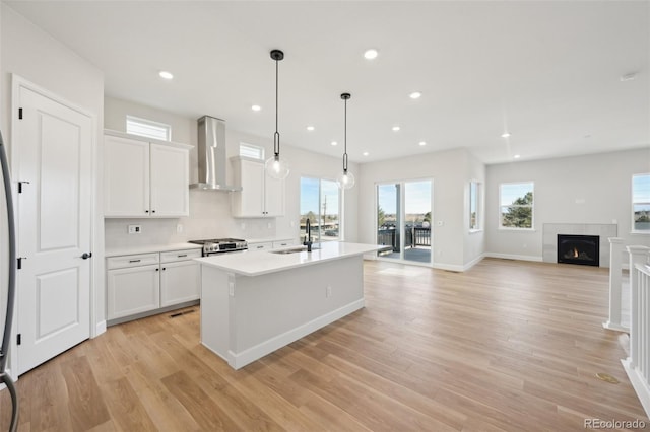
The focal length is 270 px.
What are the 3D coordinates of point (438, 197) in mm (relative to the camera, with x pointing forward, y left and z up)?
(6828, -2871, 476)

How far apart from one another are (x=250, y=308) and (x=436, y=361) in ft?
5.95

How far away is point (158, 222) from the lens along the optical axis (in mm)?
4066

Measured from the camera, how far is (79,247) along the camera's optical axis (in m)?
2.78

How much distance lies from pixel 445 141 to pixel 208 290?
5.49 m

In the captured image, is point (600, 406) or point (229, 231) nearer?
point (600, 406)

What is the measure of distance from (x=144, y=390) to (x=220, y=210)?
3208mm

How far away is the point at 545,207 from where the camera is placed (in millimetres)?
7629

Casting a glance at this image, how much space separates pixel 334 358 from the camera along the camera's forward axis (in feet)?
8.43

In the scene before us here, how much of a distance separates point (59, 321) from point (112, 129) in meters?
2.49

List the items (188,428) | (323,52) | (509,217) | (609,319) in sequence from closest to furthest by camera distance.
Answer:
(188,428) < (323,52) < (609,319) < (509,217)

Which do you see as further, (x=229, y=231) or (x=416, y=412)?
(x=229, y=231)

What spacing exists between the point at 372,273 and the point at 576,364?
4.00 m

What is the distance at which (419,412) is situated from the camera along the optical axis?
6.18 ft

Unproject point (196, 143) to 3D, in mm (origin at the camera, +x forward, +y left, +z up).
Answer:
(4551, 2171, 1227)

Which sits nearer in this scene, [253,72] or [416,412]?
[416,412]

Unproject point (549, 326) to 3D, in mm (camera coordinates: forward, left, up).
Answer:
(3297, -2754, -1349)

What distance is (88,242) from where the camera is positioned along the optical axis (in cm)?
289

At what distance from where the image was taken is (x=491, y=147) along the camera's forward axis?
6.35 metres

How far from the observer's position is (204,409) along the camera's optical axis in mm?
1901

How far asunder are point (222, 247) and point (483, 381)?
3519 millimetres

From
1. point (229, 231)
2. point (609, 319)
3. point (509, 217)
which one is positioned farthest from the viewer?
point (509, 217)

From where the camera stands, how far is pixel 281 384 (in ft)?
7.11
